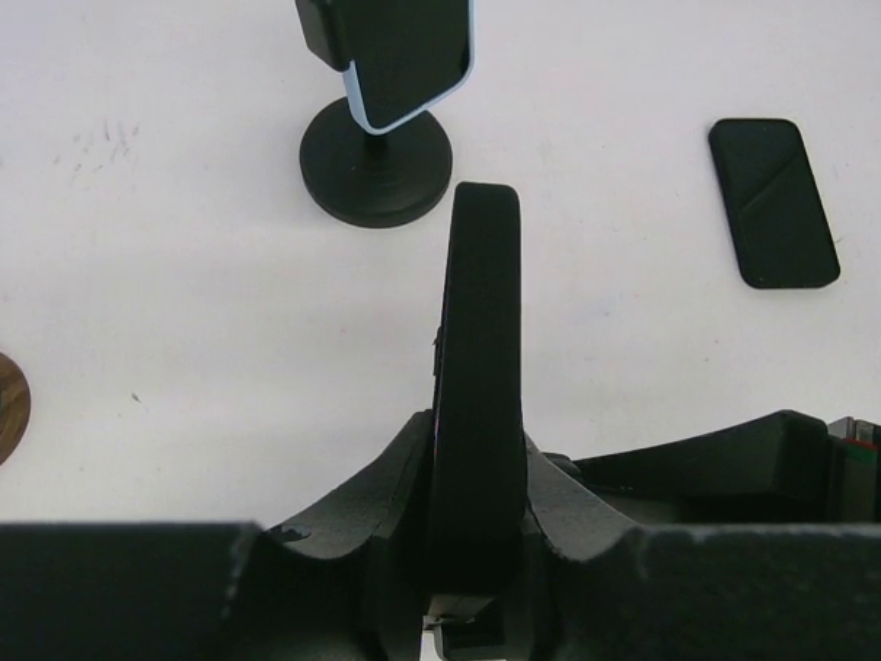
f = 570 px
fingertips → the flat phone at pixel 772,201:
407 mm
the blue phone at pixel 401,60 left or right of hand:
left
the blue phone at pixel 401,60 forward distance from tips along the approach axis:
204 mm
